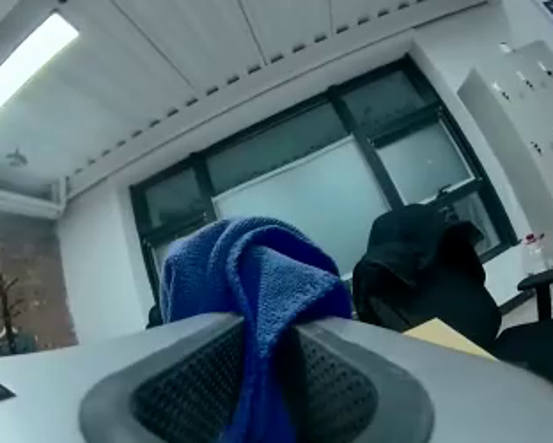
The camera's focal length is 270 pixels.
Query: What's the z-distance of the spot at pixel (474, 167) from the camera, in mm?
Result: 2270 mm
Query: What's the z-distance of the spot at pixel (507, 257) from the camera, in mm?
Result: 2174 mm
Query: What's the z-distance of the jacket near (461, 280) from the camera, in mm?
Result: 986 mm
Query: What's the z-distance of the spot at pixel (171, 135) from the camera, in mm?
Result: 2590 mm
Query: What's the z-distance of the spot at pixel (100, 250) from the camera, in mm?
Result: 2750 mm
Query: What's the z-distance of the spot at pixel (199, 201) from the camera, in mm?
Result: 2991 mm
